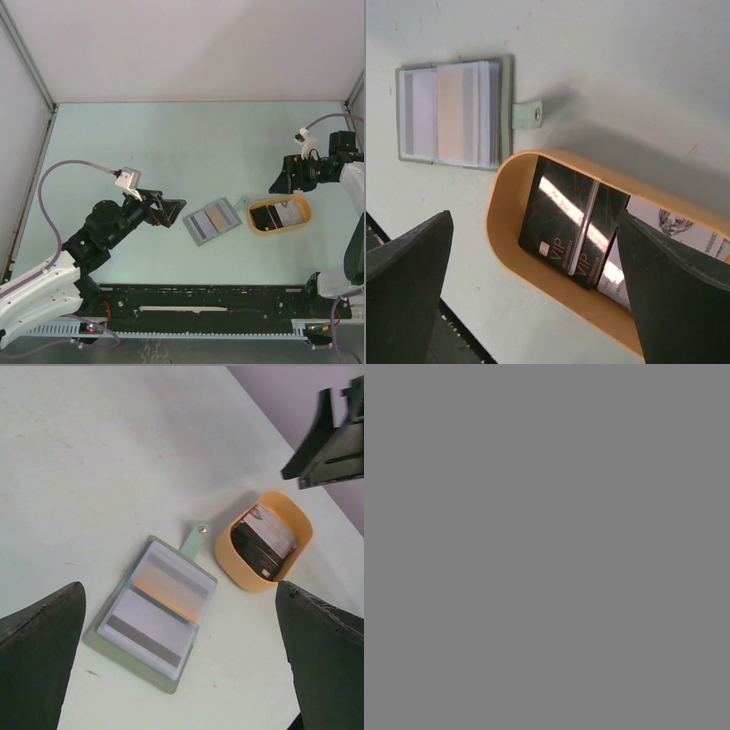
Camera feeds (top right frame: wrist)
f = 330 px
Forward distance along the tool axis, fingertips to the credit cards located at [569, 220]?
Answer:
That'd be 0.058 metres.
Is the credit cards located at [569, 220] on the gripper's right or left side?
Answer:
I'd say right.
